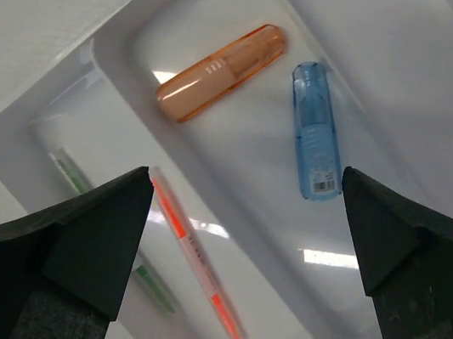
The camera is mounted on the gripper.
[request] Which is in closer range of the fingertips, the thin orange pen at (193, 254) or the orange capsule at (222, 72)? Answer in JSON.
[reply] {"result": "orange capsule"}
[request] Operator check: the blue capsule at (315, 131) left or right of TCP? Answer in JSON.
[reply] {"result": "right"}
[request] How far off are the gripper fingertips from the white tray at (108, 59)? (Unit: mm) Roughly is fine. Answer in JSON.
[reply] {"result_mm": 115}
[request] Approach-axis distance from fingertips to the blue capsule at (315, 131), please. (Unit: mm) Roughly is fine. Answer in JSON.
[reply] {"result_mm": 52}
